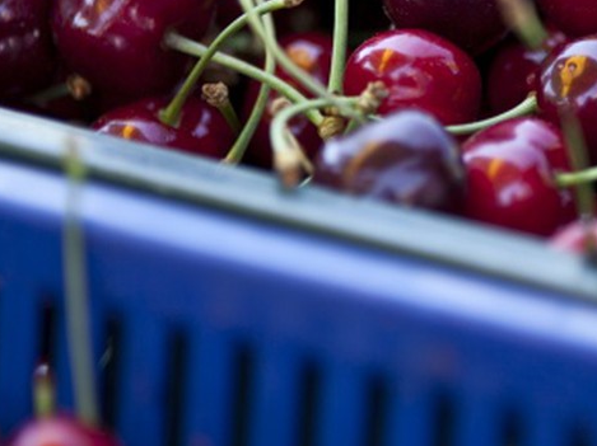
[request] I'd like the real length of the cherry stem at (77, 292), please. (in centimetres) Digits only.
[reply] 4
[request] The cherry stem at (77, 292) or the dark red cherry at (130, 9), farther from camera?
[reply] dark red cherry
